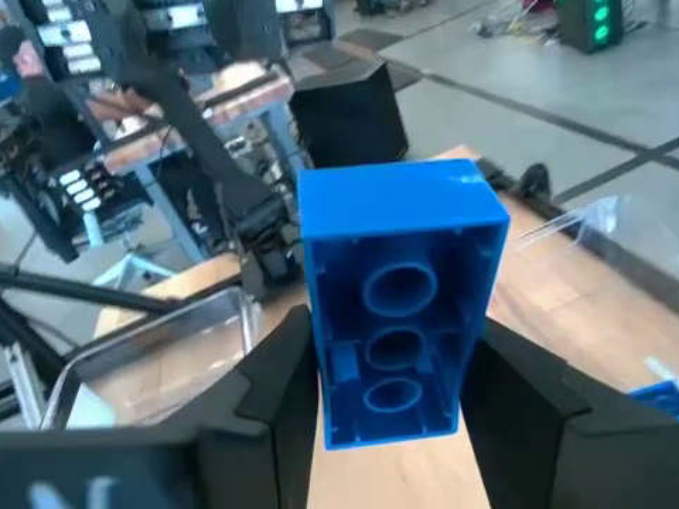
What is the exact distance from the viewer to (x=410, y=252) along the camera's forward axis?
0.241 feet

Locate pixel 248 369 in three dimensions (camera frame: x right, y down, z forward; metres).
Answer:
(-0.014, 0.018, 0.072)

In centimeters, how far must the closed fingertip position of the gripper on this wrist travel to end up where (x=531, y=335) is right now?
42.8

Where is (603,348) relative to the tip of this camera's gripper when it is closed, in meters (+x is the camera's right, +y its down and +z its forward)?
(0.248, 0.075, 0.334)

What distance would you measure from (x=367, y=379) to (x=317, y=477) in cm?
39.2

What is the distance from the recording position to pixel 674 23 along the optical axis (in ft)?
10.153

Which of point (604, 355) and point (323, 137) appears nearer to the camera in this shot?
point (604, 355)

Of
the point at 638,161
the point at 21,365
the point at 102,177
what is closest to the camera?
the point at 21,365

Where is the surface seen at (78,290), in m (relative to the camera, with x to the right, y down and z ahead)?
(-0.351, 0.049, 0.616)

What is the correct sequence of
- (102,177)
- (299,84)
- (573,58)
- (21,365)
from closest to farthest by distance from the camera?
(21,365)
(102,177)
(299,84)
(573,58)

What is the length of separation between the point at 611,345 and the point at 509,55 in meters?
3.791

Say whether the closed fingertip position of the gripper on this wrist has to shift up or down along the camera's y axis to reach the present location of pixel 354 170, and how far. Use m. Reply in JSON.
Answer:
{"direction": "up", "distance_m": 0.032}

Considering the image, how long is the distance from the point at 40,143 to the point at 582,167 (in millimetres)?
2347

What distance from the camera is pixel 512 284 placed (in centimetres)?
55.1

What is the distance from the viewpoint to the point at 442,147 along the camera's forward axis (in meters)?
2.744

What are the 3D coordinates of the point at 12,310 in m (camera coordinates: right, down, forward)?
(-0.438, 0.075, 0.613)

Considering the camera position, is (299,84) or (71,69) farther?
(299,84)

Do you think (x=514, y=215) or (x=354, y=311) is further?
(x=514, y=215)

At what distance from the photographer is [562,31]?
136.07 inches

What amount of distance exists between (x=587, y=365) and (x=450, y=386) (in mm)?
410

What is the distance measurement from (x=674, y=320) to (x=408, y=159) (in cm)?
244.3

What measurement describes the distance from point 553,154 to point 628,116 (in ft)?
1.601

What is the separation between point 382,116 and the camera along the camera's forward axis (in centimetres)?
253.1

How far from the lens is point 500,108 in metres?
2.915

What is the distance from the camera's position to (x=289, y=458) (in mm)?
64

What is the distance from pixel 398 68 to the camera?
4299 mm

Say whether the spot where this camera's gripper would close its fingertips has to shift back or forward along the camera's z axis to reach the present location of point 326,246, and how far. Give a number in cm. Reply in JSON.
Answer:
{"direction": "back", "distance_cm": 3.6}
